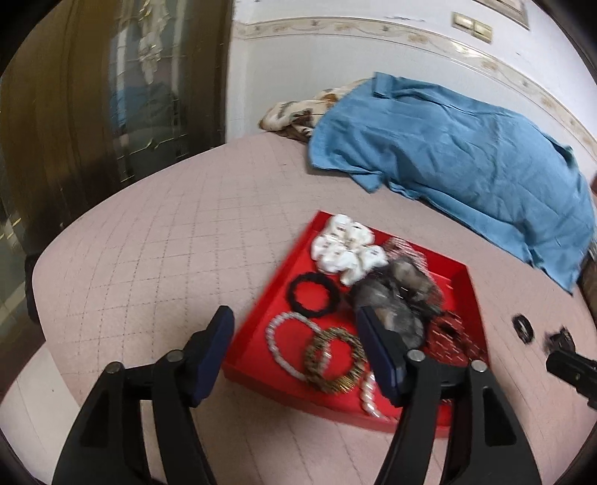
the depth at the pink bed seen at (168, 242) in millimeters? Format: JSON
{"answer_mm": 270}
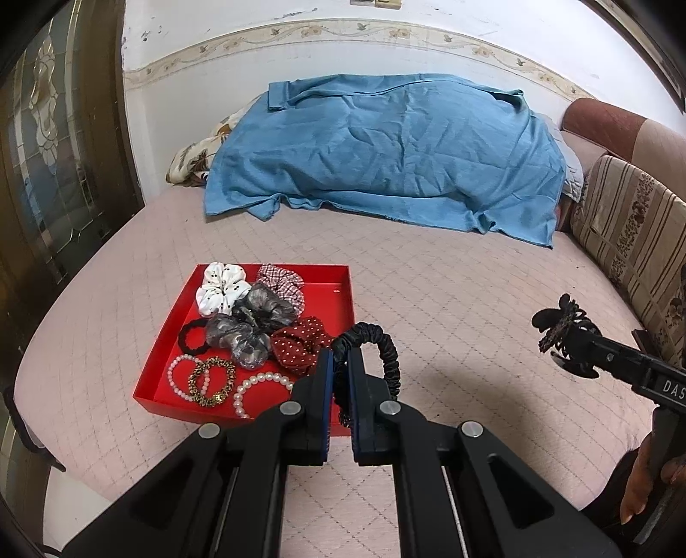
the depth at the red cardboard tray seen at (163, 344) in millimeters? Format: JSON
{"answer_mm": 258}
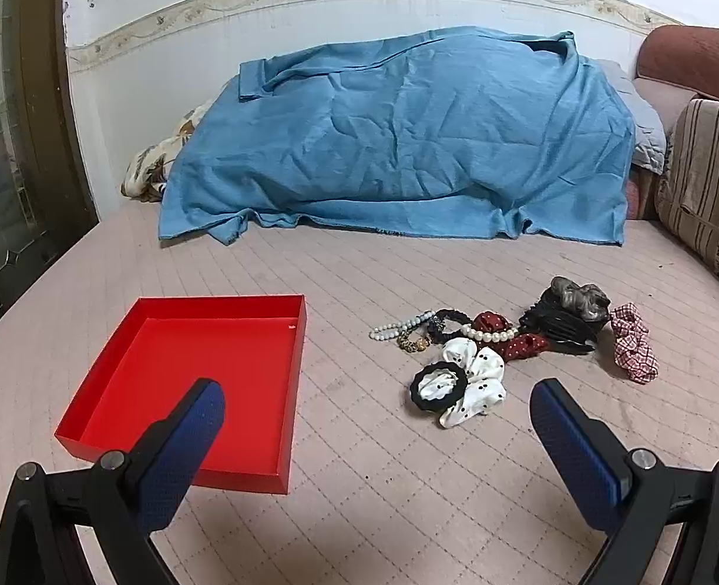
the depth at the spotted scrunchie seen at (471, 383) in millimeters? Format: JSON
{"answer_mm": 318}
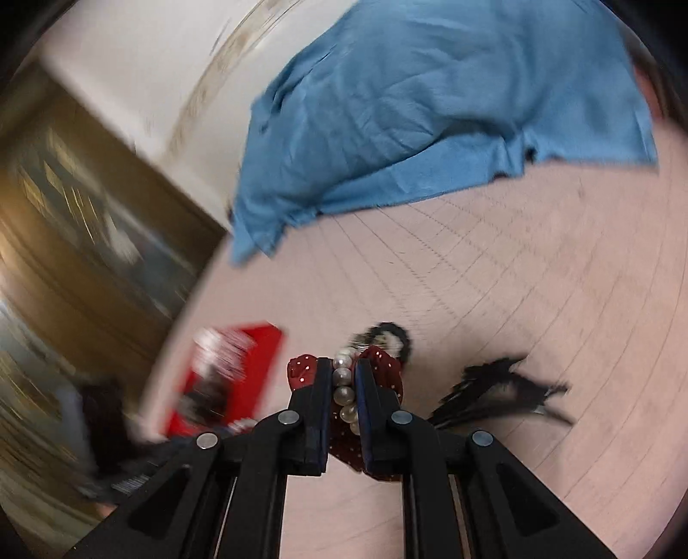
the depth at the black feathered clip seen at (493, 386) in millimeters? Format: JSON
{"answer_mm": 139}
